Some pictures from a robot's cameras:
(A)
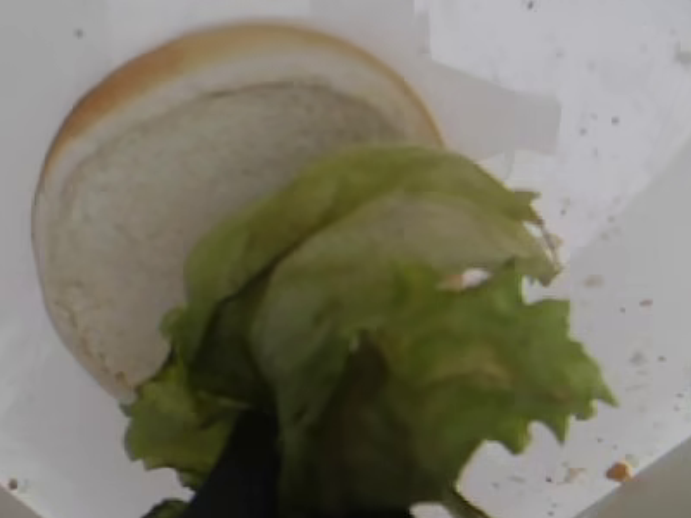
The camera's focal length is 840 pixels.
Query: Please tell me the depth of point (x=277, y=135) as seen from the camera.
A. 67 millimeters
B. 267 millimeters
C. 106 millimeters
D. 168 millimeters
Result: D
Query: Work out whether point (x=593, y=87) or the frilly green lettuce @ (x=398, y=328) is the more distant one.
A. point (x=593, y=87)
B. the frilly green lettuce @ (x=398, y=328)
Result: A
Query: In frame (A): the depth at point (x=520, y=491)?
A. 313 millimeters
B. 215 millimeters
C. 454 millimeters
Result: B
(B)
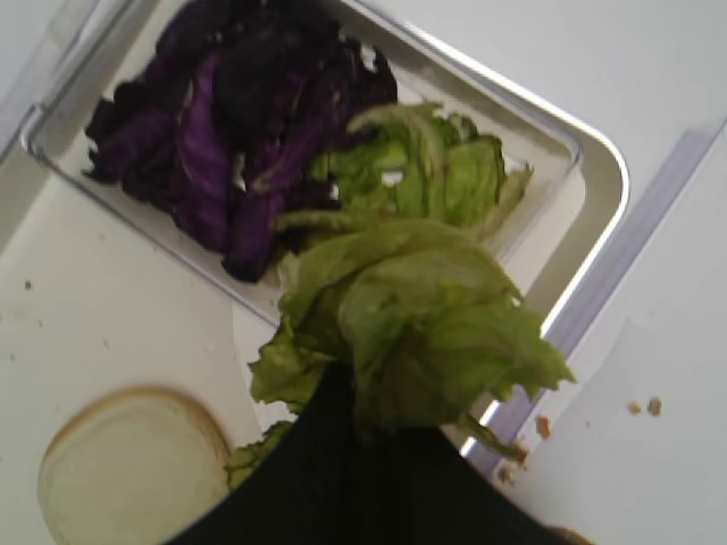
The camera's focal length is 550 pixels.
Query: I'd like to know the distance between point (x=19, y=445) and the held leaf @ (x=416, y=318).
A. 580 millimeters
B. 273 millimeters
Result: B
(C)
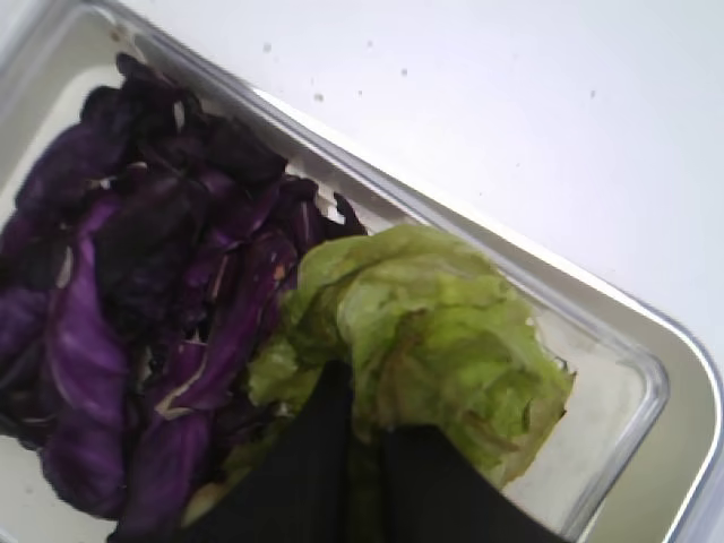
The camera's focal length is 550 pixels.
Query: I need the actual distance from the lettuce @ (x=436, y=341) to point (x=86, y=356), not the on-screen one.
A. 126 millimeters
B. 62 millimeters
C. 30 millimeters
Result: A
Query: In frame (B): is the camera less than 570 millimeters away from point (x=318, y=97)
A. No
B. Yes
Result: B
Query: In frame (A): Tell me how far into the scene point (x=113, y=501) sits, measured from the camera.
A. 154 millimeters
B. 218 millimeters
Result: B
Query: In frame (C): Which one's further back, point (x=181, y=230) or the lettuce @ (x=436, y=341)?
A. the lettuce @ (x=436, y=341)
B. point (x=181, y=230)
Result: B
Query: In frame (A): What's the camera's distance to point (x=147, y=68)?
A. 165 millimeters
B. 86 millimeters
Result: A
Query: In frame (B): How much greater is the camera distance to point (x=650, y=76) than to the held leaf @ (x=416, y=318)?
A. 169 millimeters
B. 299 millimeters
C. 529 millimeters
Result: A
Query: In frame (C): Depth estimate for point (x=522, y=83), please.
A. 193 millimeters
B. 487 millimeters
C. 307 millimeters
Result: A
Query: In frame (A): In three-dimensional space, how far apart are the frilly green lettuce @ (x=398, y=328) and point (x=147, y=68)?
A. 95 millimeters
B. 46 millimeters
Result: A
